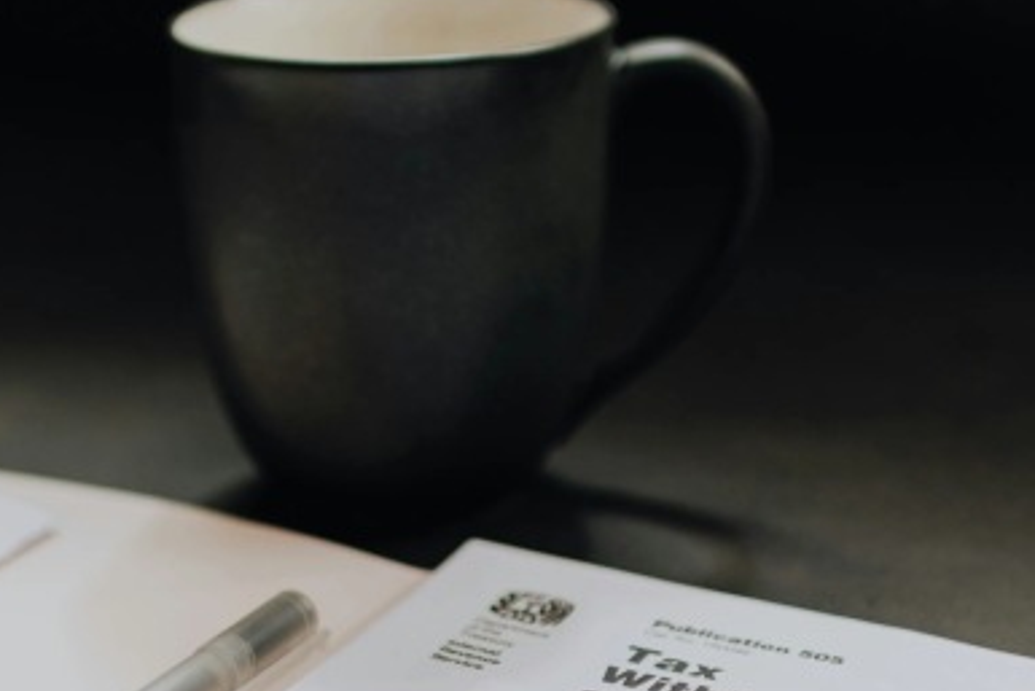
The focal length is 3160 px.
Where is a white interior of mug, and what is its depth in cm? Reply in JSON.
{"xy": [391, 17], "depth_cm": 65.8}
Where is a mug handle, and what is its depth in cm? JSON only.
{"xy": [724, 235], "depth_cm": 64.4}
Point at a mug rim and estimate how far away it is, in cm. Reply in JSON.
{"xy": [391, 60], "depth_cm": 59.2}
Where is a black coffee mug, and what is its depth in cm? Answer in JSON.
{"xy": [418, 221], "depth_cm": 60.2}
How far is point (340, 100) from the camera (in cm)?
59.4
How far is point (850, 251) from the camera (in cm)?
82.1
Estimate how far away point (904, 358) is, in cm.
74.0
